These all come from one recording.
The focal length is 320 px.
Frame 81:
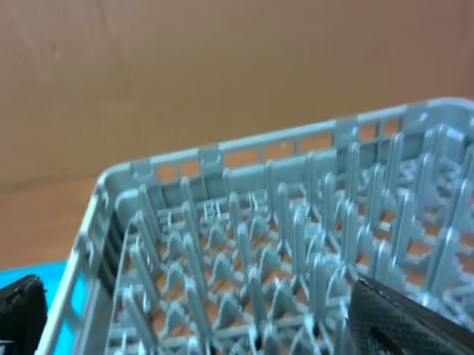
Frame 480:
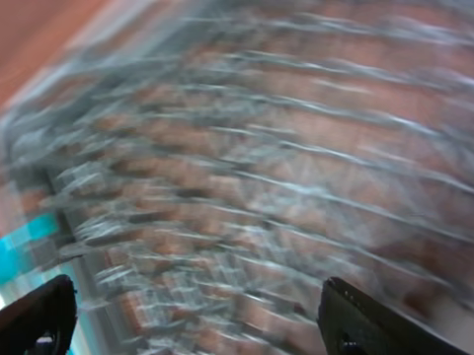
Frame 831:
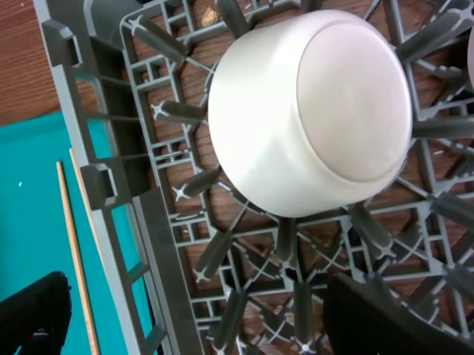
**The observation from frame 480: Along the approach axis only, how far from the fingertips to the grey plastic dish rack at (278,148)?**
0.222 meters

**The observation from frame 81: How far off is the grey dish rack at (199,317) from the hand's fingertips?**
0.202 meters

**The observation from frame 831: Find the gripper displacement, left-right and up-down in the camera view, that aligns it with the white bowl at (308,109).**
0.051 meters right; 0.038 meters up

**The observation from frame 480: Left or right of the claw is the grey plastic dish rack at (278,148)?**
right

